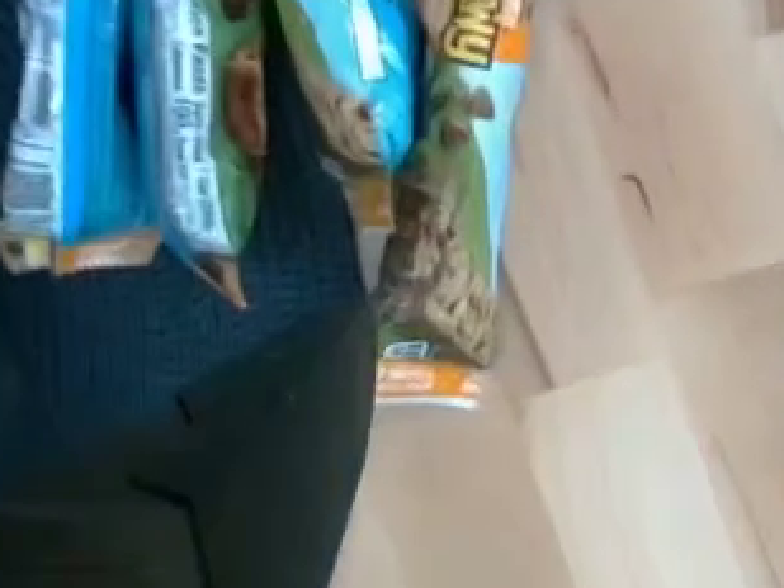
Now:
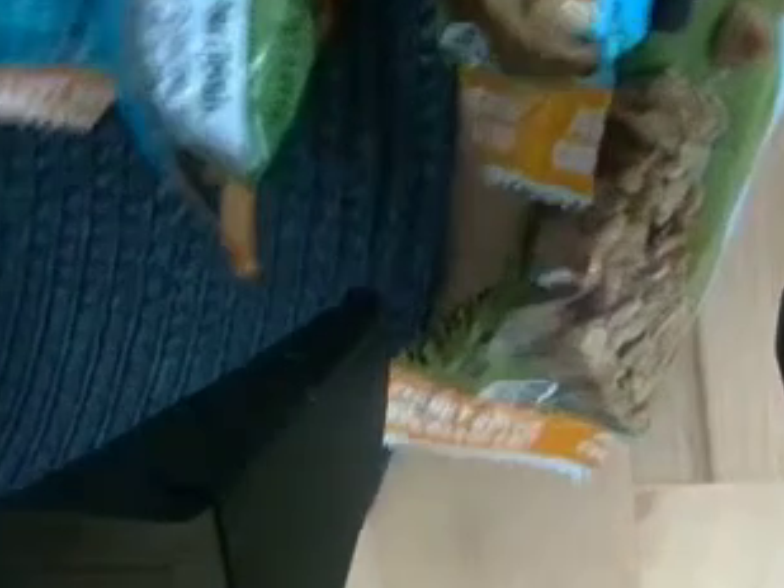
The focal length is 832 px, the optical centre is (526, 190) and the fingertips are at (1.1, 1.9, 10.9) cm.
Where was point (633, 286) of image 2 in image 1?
[439, 270]
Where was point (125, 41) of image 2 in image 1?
[160, 207]
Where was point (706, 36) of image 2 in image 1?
[438, 137]
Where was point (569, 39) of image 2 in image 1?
[368, 154]
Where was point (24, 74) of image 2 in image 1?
[111, 240]
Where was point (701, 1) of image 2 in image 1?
[433, 121]
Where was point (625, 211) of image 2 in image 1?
[424, 232]
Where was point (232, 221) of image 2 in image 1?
[230, 284]
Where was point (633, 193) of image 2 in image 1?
[425, 222]
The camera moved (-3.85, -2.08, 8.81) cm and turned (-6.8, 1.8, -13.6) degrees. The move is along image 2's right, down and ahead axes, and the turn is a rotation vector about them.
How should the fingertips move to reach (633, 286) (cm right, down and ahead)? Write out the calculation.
In image 1: (439, 270)
Lens distortion: small
Without the rotation = (439, 270) rotated by (6.8, -1.8, 13.6) degrees = (408, 146)
Parallax in x = 408 - 633 = -225 px
Pixels from centre = 408 - 526 = -118 px
Depth = (focal length * move right - pixels from centre * move ahead) / parallax = (832 * (-3.85) - (-118) * 8.81) / (-225) = (-3203.2 - (-1039.58)) / (-225) = -2163.62 / (-225) = 9.6 cm
Right of the camera = (x - centre x) * depth / focal length = (633 - 526) * 9.6 / 832 = 1.2 cm
Down from the camera = (y - centre y) * depth / focal length = (286 - 190) * 9.6 / 832 = 1.1 cm
From the fingertips = (right, down, depth) - fingertips = (1.2, 1.1, 9.6) - (1.1, 1.9, 10.9) = (0.1, -0.8, -1.3) cm
Is that point where the fingertips would close? maybe
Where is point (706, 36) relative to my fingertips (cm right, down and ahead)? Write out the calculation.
In image 1: (438, 137)
Lens distortion: small
Without the rotation = (438, 137) rotated by (6.8, -1.8, 13.6) degrees = (437, 14)
Parallax in x = 437 - 706 = -269 px
Pixels from centre = 437 - 526 = -89 px
Depth = (focal length * move right - pixels from centre * move ahead) / parallax = (832 * (-3.85) - (-89) * 8.81) / (-269) = (-3203.2 - (-784.09)) / (-269) = -2419.11 / (-269) = 9.0 cm
Right of the camera = (x - centre x) * depth / focal length = (706 - 526) * 9.0 / 832 = 1.9 cm
Down from the camera = (y - centre y) * depth / focal length = (36 - 190) * 9.0 / 832 = -1.7 cm
From the fingertips = (right, down, depth) - fingertips = (1.9, -1.7, 9.0) - (1.1, 1.9, 10.9) = (0.8, -3.6, -1.9) cm
Is that point where the fingertips would close? no
